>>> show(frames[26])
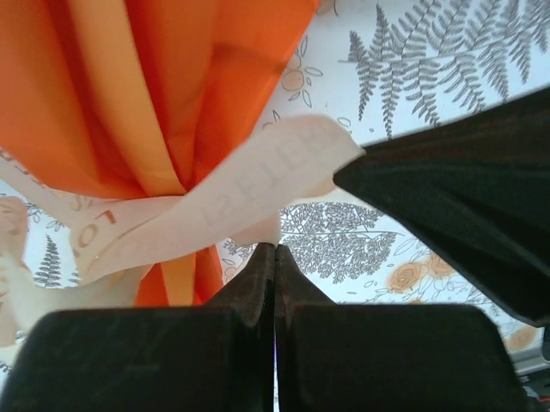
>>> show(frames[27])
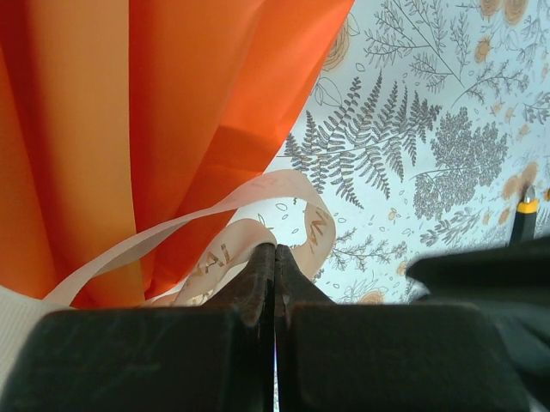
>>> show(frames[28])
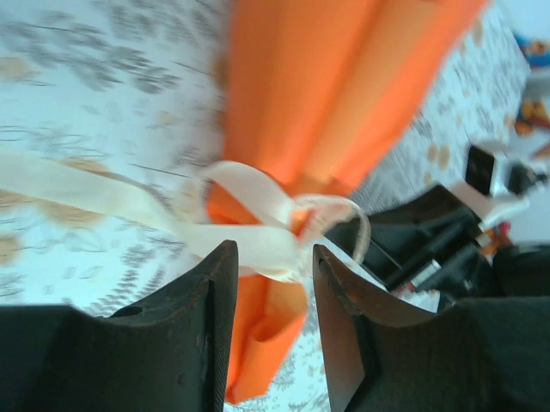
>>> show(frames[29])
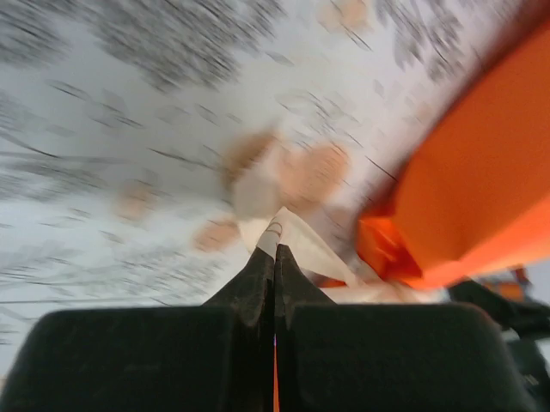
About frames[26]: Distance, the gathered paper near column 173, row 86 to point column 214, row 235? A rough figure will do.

53 mm

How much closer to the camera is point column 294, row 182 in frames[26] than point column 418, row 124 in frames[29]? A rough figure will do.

79 mm

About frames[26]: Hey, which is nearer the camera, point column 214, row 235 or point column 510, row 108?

point column 510, row 108

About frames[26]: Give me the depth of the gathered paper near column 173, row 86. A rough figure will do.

114 mm

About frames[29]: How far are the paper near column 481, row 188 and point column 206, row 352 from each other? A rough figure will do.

194 mm

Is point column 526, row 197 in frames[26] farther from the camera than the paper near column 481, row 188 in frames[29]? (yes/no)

no

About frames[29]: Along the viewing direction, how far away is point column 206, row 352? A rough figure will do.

31 mm

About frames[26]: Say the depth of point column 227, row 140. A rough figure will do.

146 mm

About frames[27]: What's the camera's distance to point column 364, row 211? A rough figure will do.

270 mm

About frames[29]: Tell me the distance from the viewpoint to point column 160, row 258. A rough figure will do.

146 mm

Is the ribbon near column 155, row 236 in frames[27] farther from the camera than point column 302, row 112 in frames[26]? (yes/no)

no

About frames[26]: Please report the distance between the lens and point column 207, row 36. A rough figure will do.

106 mm

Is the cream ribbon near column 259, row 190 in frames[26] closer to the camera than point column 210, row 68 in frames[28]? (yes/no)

yes

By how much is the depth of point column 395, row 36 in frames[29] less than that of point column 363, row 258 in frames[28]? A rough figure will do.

160 mm

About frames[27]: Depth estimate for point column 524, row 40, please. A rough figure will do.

317 mm

